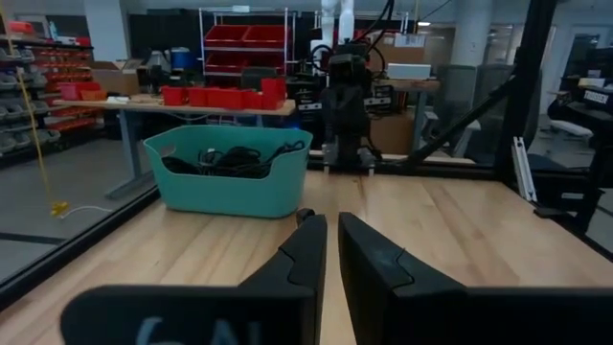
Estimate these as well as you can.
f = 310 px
Operator: left or right to line up w/ the teal bin seen at [264, 196]?
Robot: Left, I think.
Operator: Estimate how much forward motion is left before the fingertips draw even with the teal bin seen at [264, 196]. (Unit: cm)
Robot: 36.0cm more.
